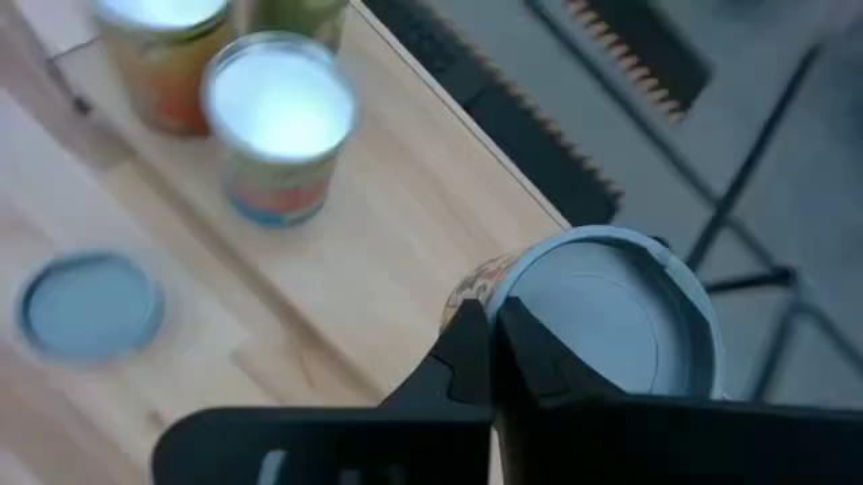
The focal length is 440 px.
Measure the width of the can near [279, 100] from the image. (Unit: meters) Tell me briefly.
Close to 0.063 meters.
Depth to the can near [279, 100], please. (Unit: meters) Tell me briefly.
About 0.206 meters.
Please tell me how long the can near [279, 100] is. (Unit: meters) Answer in a sentence.
I'd guess 0.107 meters.
